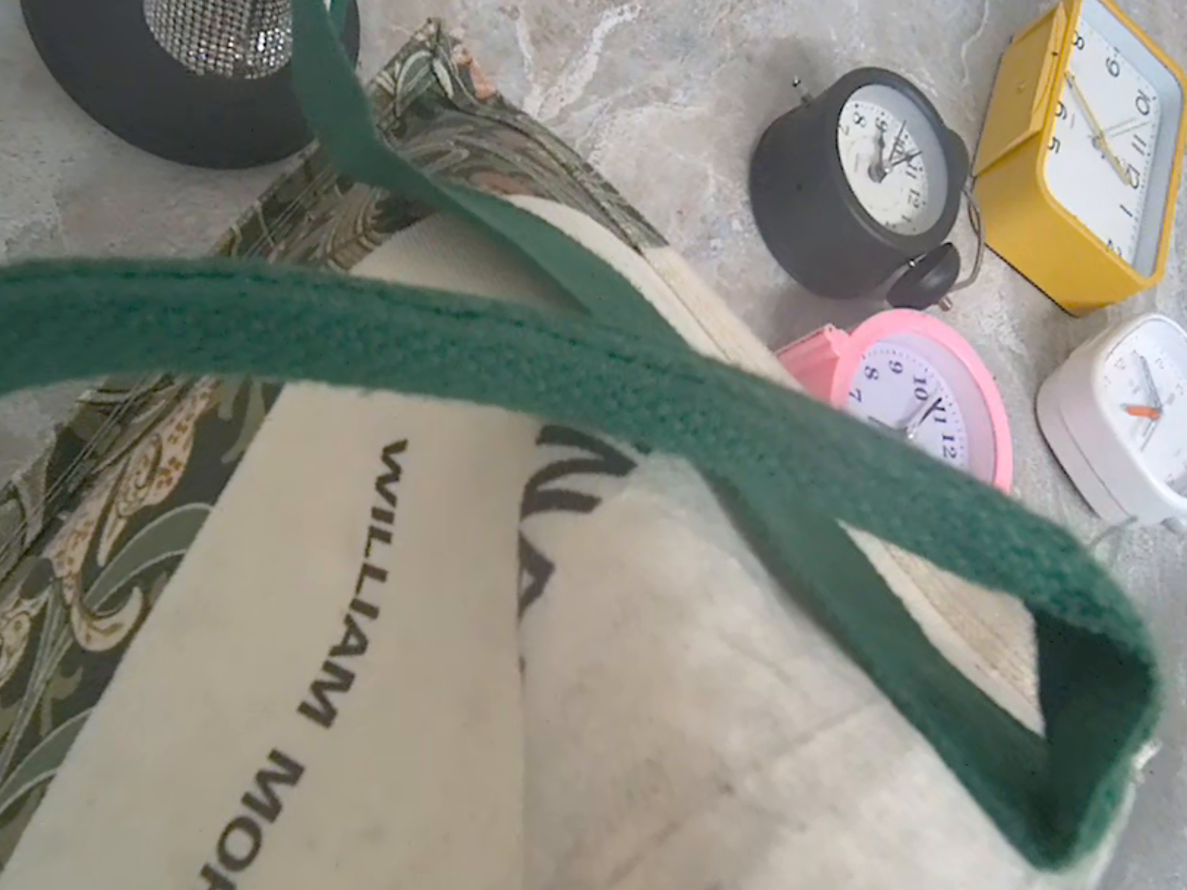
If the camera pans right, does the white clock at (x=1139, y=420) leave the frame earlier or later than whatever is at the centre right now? later
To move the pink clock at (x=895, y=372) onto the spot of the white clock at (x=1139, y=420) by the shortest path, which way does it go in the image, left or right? right
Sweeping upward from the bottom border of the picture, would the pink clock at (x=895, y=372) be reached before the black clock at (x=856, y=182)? yes
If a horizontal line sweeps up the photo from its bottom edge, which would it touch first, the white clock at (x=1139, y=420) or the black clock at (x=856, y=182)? the white clock
